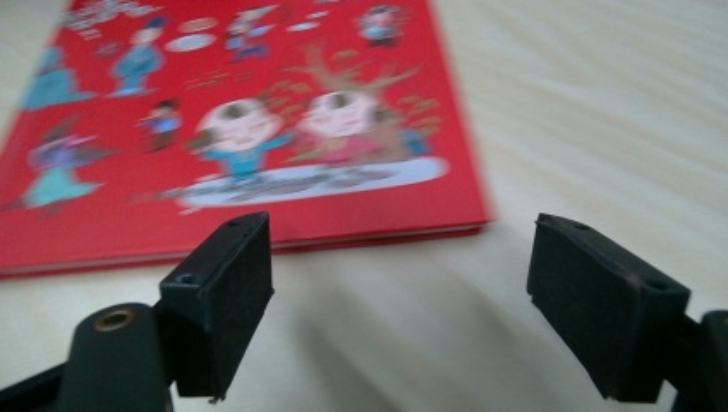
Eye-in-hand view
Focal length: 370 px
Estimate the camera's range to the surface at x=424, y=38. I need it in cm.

I'd estimate 15.8cm.

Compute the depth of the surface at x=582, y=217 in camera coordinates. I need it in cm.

I'd say 12.8cm.

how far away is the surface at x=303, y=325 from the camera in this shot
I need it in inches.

About 4.5in.

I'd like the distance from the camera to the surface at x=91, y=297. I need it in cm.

Maybe 12.1cm.

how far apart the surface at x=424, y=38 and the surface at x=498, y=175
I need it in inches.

About 2.7in apart.

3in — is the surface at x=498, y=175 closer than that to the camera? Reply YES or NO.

NO

